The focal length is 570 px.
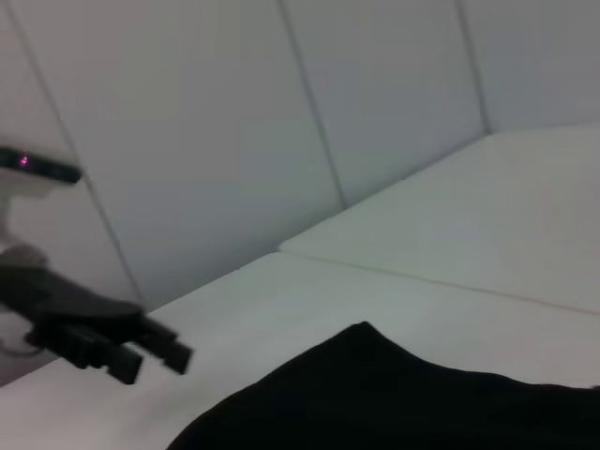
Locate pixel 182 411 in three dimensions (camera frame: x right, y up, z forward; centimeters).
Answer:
(-11.1, -16.7, 51.6)

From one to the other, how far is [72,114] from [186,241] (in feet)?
0.785

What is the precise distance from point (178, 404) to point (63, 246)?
1.163 ft

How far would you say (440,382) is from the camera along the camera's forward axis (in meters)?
0.401

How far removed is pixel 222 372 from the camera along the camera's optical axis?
0.563 meters

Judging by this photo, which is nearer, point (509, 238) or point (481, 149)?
point (509, 238)

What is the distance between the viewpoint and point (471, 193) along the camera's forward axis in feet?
2.871

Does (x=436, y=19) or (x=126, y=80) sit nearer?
(x=126, y=80)

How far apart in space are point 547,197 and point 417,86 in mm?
426

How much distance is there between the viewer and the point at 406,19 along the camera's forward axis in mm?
1064

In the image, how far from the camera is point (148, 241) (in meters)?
0.840

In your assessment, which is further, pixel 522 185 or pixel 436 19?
pixel 436 19

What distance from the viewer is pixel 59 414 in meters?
0.581

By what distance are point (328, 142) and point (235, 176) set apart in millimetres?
192

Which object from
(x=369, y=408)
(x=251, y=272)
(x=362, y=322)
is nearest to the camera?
(x=369, y=408)

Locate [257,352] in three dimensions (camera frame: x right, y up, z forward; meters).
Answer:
(-0.049, -0.129, 0.581)

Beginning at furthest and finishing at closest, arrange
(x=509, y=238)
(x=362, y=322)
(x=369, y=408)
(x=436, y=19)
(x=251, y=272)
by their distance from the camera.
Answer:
(x=436, y=19) → (x=251, y=272) → (x=509, y=238) → (x=362, y=322) → (x=369, y=408)

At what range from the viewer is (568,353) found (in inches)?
17.01

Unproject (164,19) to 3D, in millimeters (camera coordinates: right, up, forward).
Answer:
(-202, 298, 822)

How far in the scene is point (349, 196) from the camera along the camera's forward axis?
1.038 metres

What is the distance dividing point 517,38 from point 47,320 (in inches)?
37.95

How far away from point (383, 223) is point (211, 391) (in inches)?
16.52

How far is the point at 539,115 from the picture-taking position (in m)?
1.107
